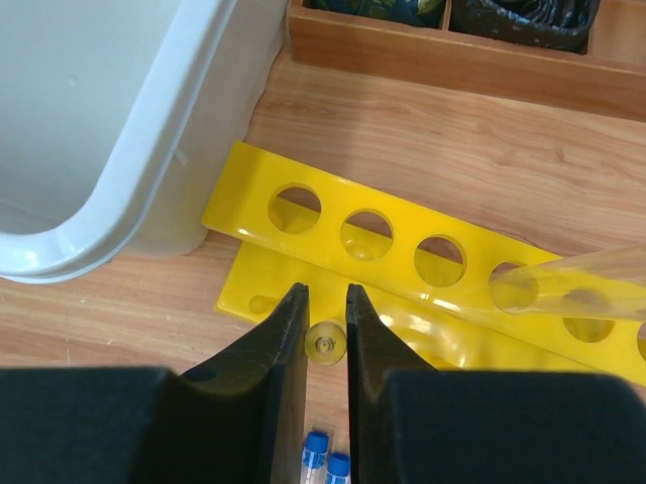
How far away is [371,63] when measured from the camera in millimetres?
274

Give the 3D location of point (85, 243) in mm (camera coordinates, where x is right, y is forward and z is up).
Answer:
(-66, 124, 0)

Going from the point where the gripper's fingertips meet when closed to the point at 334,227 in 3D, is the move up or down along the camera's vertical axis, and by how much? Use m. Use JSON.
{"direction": "up", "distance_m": 0.025}

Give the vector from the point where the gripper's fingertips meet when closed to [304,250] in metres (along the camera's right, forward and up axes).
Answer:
(-0.010, 0.042, 0.015)

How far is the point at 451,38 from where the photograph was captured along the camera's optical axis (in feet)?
0.778

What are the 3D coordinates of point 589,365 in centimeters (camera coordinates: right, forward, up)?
(10.8, 16.9, -5.0)

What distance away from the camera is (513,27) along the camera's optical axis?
0.219 m

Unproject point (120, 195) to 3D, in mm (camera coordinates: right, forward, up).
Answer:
(-57, 126, 13)

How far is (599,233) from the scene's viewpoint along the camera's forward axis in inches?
10.45

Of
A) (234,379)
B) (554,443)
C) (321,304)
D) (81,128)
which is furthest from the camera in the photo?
(81,128)

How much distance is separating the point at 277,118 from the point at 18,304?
7.61 inches

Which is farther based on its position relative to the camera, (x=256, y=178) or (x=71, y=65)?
(x=71, y=65)

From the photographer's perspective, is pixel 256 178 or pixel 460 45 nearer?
pixel 256 178

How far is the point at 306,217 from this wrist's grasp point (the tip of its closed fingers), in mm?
79

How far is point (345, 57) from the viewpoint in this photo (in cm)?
27.2

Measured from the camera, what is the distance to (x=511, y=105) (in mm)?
281

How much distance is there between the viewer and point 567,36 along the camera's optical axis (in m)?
0.219

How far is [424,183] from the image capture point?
274 mm

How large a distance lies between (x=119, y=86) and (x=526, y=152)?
0.269m

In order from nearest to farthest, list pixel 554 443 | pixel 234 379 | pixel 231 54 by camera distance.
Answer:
pixel 554 443 → pixel 234 379 → pixel 231 54

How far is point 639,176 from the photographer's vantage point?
0.888 ft

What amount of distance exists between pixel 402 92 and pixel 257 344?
0.236 meters

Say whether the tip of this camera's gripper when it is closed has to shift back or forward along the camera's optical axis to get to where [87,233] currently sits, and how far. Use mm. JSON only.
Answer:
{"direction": "back", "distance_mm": 25}

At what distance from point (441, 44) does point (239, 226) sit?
156 mm

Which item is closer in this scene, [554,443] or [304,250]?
[554,443]

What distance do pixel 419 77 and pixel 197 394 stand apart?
0.904 ft

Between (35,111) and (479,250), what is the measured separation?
0.286 meters
